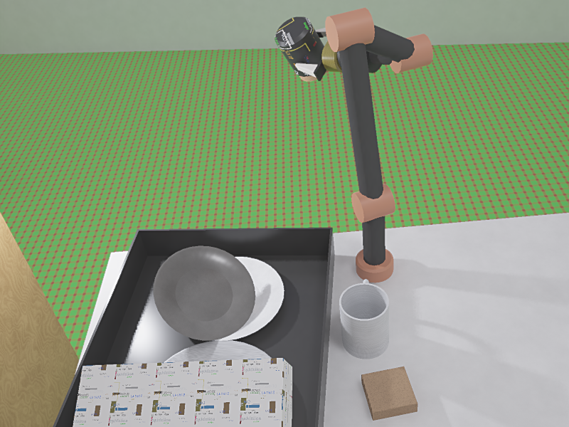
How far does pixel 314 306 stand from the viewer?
3.750 ft

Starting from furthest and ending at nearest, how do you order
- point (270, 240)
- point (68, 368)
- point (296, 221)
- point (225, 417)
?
point (296, 221)
point (68, 368)
point (270, 240)
point (225, 417)

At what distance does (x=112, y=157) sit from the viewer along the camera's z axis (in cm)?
294.0

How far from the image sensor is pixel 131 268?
47.80 inches

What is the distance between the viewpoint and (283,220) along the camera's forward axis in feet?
8.036

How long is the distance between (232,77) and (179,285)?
2.471m

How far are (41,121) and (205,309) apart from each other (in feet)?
8.367

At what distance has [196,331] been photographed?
108.1 cm

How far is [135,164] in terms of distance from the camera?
9.424ft

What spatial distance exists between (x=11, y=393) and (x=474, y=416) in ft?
2.954

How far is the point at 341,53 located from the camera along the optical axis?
3.158 ft

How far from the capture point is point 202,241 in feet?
4.117

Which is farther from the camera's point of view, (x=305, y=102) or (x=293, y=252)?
(x=305, y=102)

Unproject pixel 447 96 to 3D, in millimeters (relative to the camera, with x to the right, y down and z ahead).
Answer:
(800, -576, 3025)

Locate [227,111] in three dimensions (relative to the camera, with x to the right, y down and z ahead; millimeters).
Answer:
(-294, -524, 3152)

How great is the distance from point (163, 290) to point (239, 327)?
15.1 cm

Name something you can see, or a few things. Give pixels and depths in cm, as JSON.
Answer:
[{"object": "box", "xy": [389, 393], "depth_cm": 96.3}, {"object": "plate", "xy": [204, 293], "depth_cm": 113.3}]
